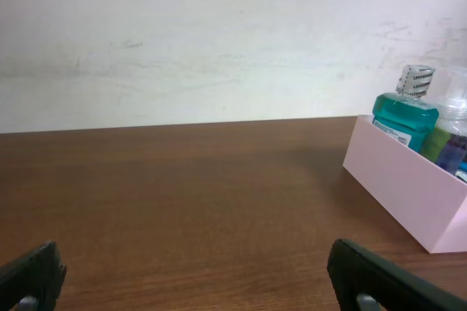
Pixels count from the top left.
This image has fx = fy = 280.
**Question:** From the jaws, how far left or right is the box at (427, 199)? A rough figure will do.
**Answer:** The off-center distance of the box from the gripper centerline is 26 cm to the right.

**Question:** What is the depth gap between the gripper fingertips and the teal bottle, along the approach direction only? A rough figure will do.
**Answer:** Only counting the approach direction, the teal bottle is forward of the fingertip plane by 27 cm.

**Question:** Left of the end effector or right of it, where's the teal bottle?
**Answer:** Aligning the TCP with the teal bottle requires a shift to the right.

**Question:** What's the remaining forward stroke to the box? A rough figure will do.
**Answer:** Moving straight along its axis, the tool tip reaches the level of the box after 19 cm.

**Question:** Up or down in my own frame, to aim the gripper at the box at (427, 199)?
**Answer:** To aim directly at the box at (427, 199), the end effector must shift, in its own frame, down.

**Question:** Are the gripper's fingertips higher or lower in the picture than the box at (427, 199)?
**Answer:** In the picture, the gripper's fingertips appear lower than the box at (427, 199).

